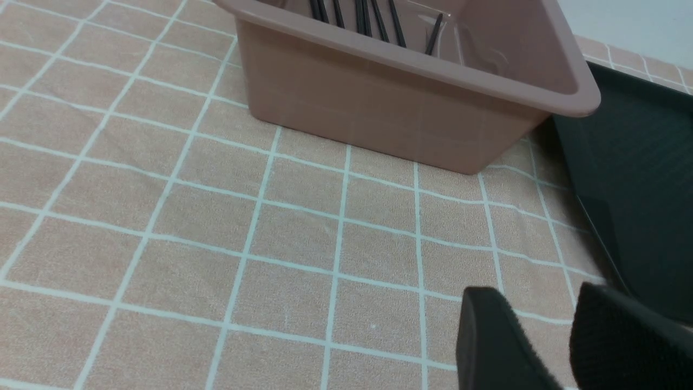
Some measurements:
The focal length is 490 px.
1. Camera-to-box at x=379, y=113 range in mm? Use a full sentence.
The camera is separated from the box at x=379, y=113 by 283 mm.
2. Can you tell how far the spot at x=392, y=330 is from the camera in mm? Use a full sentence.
From the lens, the spot at x=392, y=330 is about 237 mm away.
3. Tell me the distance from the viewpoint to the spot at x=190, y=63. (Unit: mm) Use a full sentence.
The camera is separated from the spot at x=190, y=63 by 327 mm.
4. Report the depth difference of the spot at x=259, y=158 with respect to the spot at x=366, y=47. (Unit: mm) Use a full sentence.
Seen from the camera, the spot at x=259, y=158 lies further off than the spot at x=366, y=47 by about 49 mm.
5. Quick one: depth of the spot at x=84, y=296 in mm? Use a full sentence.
Seen from the camera, the spot at x=84, y=296 lies at a depth of 205 mm.
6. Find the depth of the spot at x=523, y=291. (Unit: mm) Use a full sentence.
The range from the camera to the spot at x=523, y=291 is 275 mm.
